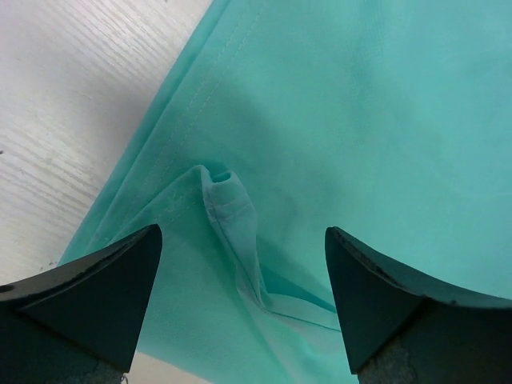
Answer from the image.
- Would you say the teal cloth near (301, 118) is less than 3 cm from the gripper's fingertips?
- no
